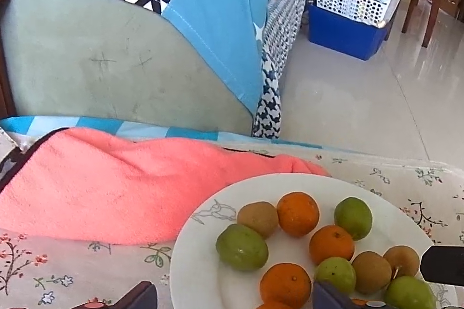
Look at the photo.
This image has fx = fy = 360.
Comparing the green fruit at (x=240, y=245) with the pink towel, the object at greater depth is the pink towel.
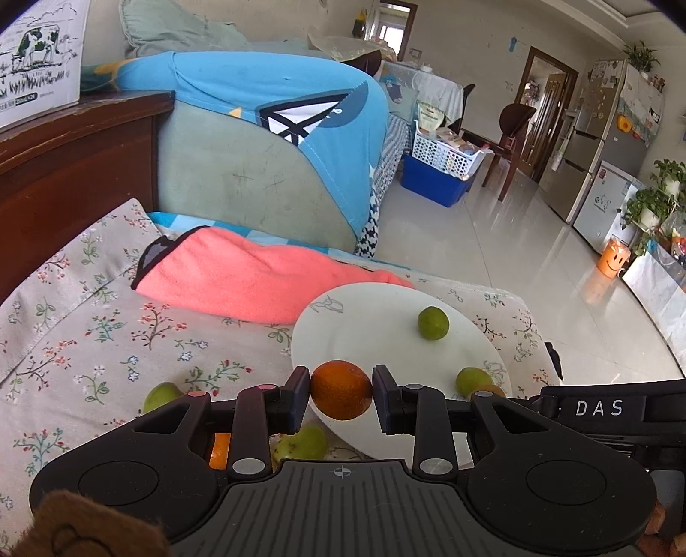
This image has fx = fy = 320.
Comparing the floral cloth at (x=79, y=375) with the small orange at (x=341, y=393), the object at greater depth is the floral cloth.
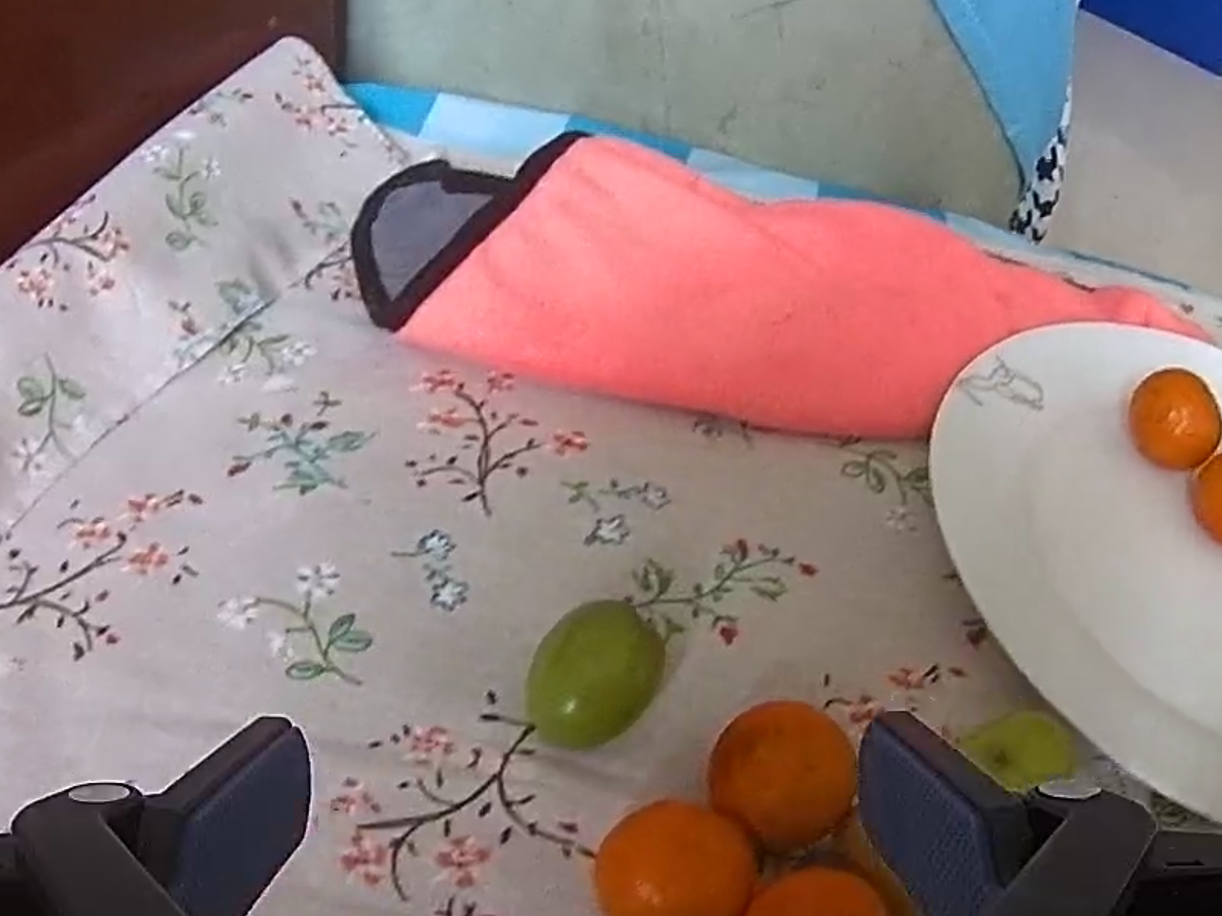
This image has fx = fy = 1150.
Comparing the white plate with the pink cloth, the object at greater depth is the pink cloth.
